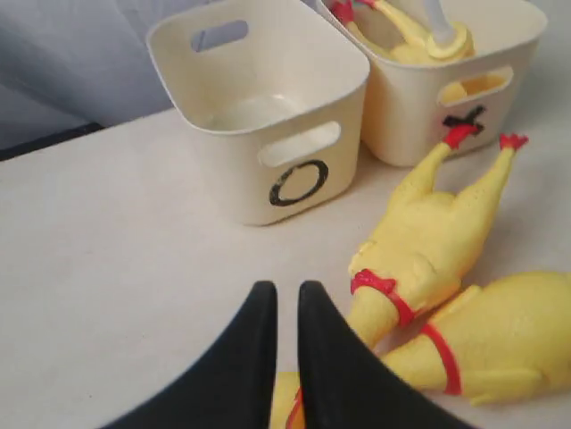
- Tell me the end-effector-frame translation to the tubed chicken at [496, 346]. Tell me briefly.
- 5.5 inches right, 5.0 inches down and 5.5 inches forward, gripper frame.
